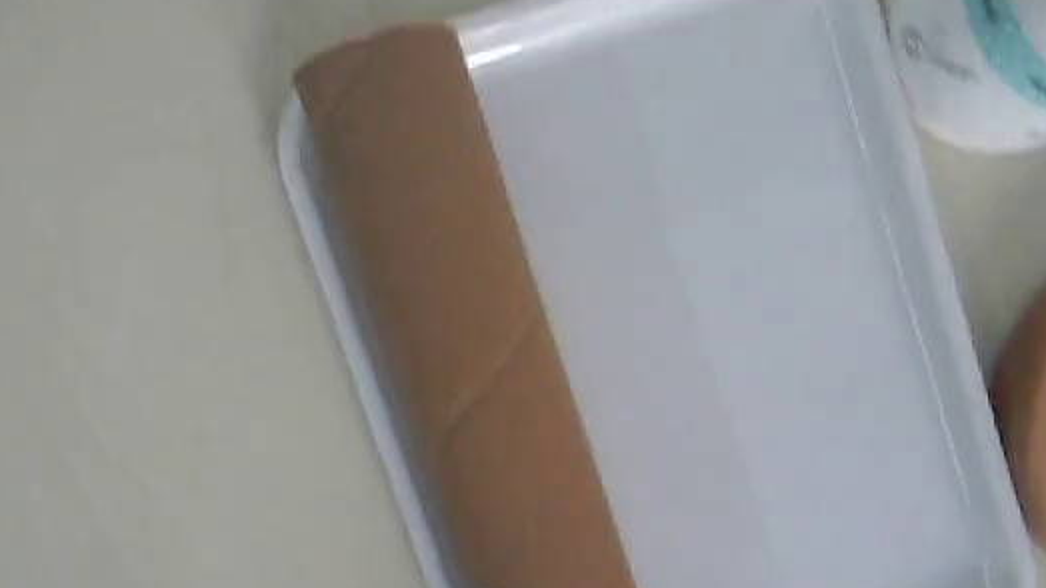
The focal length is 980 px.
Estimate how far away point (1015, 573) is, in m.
0.336
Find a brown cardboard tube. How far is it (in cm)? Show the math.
Location: (455, 307)
Edges: (416, 460), (575, 406)
Apparent size = sqrt((575 - 416)^2 + (460 - 406)^2) = 168 px
Actual size: about 5.0 cm
Depth = focal length * actual size / apparent size = 980 * 5.0 / 168 = 29.2 cm
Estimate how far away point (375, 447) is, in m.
0.332
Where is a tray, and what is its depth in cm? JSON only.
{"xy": [707, 151], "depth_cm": 32.8}
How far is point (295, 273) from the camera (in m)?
0.326
